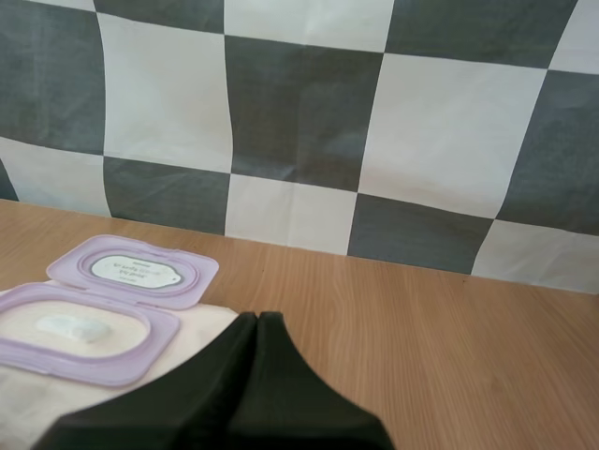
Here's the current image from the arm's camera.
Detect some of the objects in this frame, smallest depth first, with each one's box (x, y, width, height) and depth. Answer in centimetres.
1. wet wipes pack: [0, 235, 218, 151], 21.3 cm
2. checkered cloth: [0, 0, 599, 292], 37.1 cm

